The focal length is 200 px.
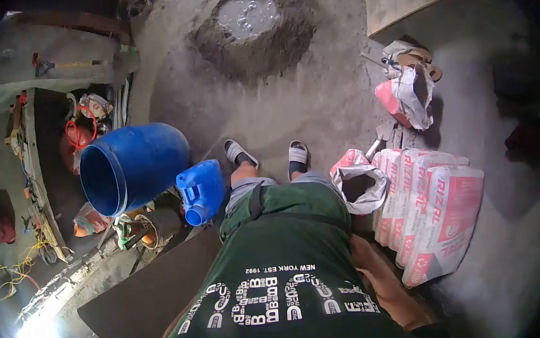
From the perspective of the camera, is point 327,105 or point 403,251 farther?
point 327,105

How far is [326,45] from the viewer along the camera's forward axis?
1086mm

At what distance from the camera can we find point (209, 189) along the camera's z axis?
113.4cm

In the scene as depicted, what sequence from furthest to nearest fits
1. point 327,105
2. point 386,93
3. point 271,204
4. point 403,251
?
point 327,105 → point 386,93 → point 403,251 → point 271,204

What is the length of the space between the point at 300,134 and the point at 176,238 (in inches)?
51.60

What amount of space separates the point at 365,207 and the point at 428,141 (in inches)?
31.21

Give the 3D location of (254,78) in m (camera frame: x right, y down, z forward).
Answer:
(-0.099, -0.583, 1.194)

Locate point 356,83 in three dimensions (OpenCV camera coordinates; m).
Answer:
(0.573, -0.570, 1.141)

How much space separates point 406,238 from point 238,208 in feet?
2.639

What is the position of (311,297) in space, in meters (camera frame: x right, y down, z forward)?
(0.053, 0.159, 0.207)

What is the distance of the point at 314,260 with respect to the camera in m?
0.290

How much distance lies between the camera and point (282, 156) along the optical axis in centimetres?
134.4

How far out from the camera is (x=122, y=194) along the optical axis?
72.4 centimetres

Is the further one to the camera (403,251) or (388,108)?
(388,108)

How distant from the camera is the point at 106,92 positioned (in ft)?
3.993

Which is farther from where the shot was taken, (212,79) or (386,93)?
(212,79)

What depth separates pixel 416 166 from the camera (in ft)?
2.295

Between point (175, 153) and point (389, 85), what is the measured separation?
1.400 metres

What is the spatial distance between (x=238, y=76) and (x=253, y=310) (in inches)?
50.64

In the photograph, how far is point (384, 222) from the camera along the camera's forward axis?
3.164 ft

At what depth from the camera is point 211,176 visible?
117.9 centimetres

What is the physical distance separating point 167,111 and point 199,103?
29.6cm

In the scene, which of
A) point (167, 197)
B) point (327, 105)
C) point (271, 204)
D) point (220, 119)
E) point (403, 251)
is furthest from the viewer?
point (167, 197)
